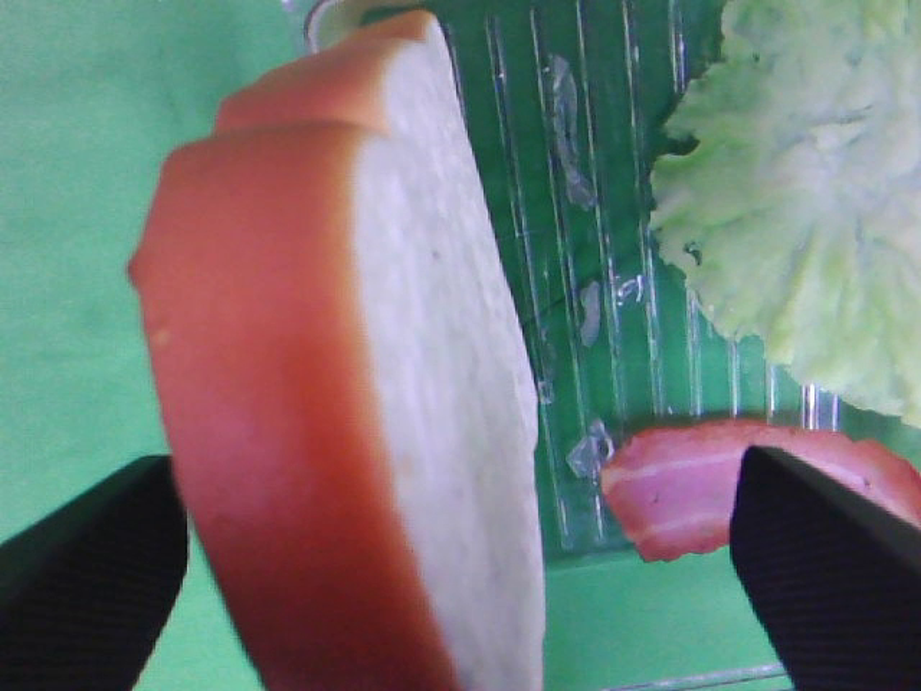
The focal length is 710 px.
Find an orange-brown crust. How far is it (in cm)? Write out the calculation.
Pixel: (245, 277)
Edges: (169, 437), (375, 405)
Apparent size = sqrt((375 - 169)^2 + (437 - 405)^2) = 208 px
Real size ≈ 1.8 cm
Distance = focal length * real size / apparent size = 710 * 1.8 / 208 = 6.1 cm
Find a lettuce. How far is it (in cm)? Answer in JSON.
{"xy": [787, 215], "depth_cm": 19.2}
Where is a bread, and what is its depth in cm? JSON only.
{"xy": [340, 359], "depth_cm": 6.1}
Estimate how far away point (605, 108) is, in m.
0.182
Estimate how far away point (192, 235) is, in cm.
6.2
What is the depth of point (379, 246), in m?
0.069
